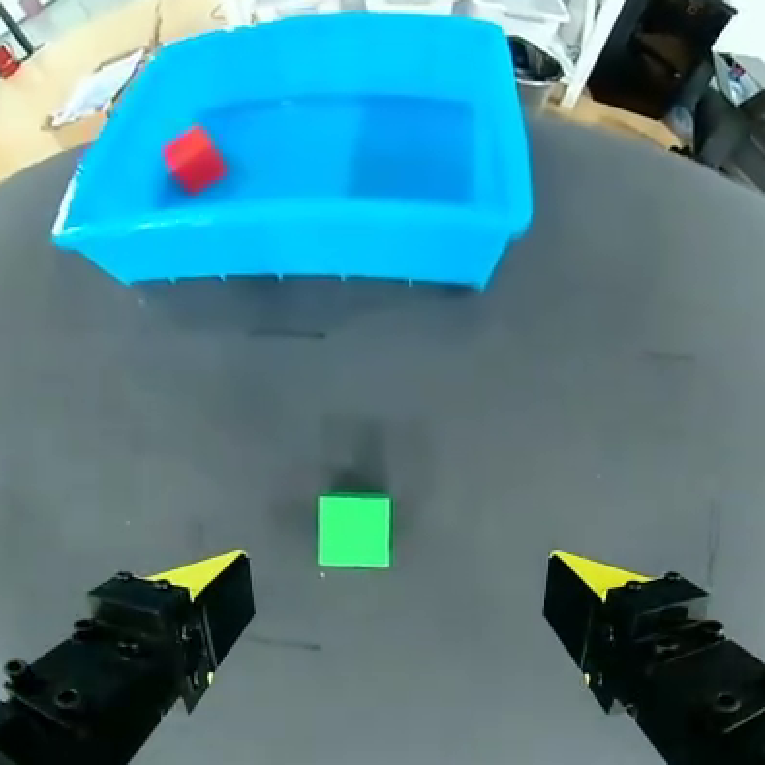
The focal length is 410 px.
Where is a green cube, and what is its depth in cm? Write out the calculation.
Position in the image: (357, 529)
Opposite edges: (318, 531), (390, 531)
Apparent span = 390 − 318 = 72 px
Actual span ≈ 2.9 cm
Depth = focal length × actual span ÷ apparent span = 410 × 2.9 ÷ 72 = 16.5 cm
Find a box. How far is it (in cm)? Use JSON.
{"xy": [306, 254], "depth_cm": 17.3}
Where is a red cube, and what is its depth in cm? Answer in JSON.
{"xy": [190, 153], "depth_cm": 17.3}
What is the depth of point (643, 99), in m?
1.009
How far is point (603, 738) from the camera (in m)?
0.173
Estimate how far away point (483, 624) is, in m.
0.181
